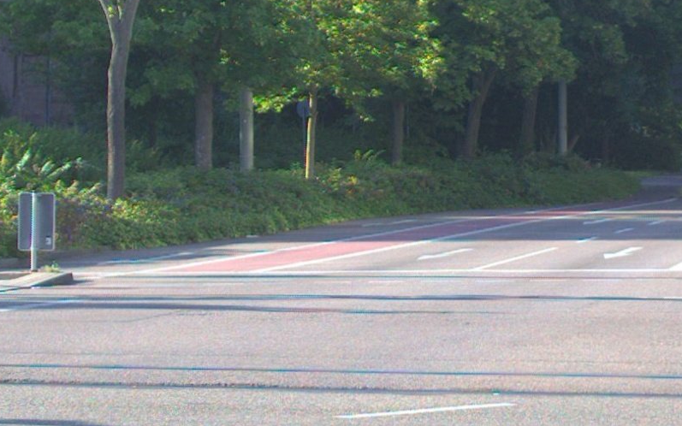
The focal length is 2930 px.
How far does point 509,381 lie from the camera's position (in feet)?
63.5

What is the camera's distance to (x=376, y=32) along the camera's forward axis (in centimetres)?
7347

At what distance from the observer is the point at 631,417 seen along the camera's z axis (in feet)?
54.4

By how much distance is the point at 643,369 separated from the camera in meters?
20.5

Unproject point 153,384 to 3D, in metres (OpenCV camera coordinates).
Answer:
(-1.22, 1.11, 19.15)

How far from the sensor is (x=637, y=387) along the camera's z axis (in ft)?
62.2

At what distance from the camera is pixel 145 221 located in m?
54.1

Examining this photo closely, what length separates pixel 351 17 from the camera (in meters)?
74.0

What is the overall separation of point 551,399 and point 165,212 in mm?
38195

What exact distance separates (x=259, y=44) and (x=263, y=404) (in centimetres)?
4881

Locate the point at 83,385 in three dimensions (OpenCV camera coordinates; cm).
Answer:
(-167, 111, 1908)

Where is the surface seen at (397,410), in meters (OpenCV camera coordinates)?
(0.33, 1.13, 16.97)

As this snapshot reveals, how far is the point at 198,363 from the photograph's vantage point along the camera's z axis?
20.7m

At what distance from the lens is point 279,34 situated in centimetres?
6480
